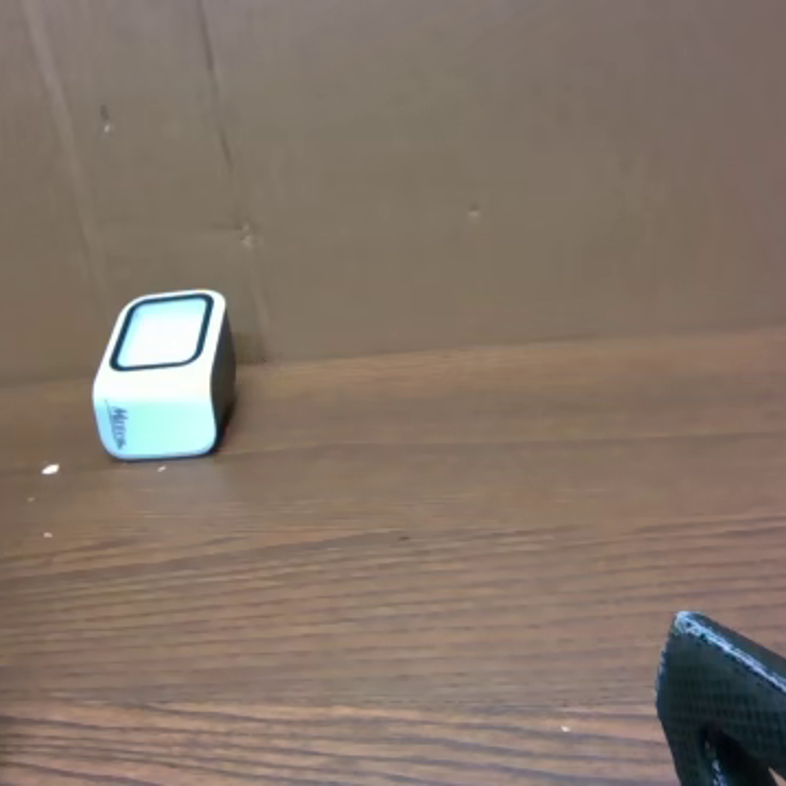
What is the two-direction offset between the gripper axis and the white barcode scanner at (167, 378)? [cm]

10.5 cm left and 13.0 cm down

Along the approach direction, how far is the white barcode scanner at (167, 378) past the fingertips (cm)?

38.7 cm

